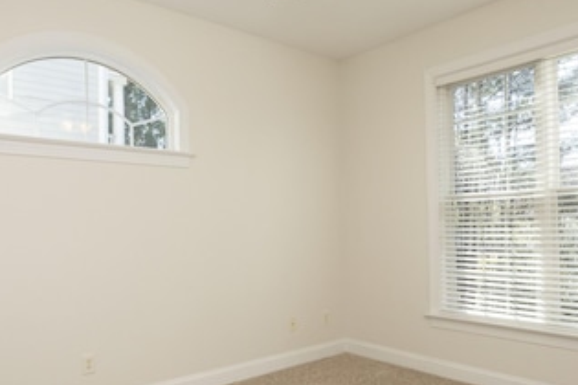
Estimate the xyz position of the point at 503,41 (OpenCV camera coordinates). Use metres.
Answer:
(1.51, -1.06, 3.64)

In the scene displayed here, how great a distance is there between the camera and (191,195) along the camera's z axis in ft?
11.9

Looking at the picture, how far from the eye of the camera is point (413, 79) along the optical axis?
4.17 m

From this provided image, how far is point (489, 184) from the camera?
3.74 metres

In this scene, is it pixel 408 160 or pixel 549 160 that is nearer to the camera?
pixel 549 160

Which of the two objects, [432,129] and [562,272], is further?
[432,129]

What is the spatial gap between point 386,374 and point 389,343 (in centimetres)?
42

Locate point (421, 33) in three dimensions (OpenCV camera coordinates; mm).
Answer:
(1057, -1273, 4136)

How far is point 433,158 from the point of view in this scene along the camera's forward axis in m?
3.99

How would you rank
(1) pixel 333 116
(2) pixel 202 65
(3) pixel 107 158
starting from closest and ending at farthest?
(3) pixel 107 158 < (2) pixel 202 65 < (1) pixel 333 116

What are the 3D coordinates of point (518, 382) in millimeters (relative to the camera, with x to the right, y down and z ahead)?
(1582, 1329, 3418)

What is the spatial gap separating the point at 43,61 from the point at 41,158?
630 mm

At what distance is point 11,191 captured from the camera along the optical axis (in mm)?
2773

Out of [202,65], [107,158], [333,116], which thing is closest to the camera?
[107,158]

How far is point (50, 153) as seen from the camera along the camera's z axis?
293 cm

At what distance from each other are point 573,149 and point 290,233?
2181mm

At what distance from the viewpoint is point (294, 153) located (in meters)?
4.41

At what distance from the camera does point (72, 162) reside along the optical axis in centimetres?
302

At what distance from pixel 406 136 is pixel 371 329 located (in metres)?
1.72

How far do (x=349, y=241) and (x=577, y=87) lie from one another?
2.17 metres

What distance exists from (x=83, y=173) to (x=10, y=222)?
1.75 feet

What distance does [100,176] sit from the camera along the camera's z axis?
3.14 meters
